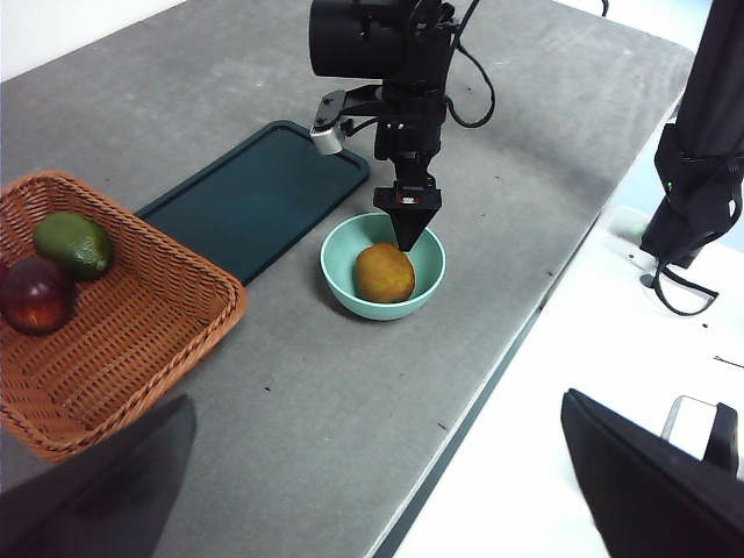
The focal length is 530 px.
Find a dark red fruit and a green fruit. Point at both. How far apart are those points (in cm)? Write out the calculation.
Dark red fruit: at (37, 291), depth ≈ 45.2 cm
Green fruit: at (68, 238), depth ≈ 49.1 cm
Gap across the image ≈ 4.8 cm
Depth gap = 49.1 - 45.2 = 3.9 cm
Distance = √(gap across the image² + depth gap²) = √(4.8² + 3.9²) = 6.2 cm
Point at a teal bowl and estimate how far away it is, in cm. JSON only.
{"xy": [367, 229], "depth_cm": 54.5}
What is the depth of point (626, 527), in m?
0.096
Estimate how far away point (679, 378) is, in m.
0.497
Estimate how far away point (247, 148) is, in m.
0.675
